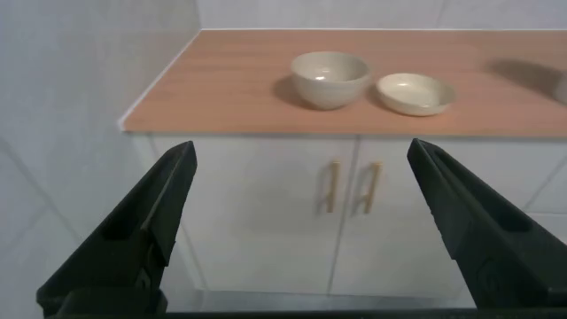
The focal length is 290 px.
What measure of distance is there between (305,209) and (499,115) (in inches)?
15.51

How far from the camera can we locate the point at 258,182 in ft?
1.802

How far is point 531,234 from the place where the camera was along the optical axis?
0.075 meters

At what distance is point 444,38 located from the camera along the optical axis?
0.809 meters

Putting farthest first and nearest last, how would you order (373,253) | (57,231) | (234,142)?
(373,253), (234,142), (57,231)

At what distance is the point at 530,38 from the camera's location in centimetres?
80.5

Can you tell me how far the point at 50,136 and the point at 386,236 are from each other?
63.6cm

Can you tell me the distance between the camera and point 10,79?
0.285m

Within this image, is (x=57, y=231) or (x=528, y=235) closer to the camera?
(x=528, y=235)

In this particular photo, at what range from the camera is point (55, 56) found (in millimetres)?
334

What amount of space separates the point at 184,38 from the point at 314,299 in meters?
0.818

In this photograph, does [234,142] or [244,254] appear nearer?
[234,142]

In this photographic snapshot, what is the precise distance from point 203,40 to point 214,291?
0.728 metres

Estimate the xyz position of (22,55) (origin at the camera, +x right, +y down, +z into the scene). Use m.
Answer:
(-0.269, -0.112, 0.295)

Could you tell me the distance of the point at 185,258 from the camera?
737 mm

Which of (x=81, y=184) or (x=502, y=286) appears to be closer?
(x=502, y=286)

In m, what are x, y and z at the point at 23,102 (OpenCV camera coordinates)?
(-0.272, -0.064, 0.299)

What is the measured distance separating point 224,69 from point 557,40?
0.920 meters

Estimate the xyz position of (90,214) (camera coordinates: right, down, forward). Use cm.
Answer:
(-27.2, 7.2, 40.5)

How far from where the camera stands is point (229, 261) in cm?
74.5

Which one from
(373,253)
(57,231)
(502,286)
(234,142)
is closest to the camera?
(502,286)

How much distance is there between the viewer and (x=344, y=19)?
33.48 inches

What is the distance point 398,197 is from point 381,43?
1.448 feet
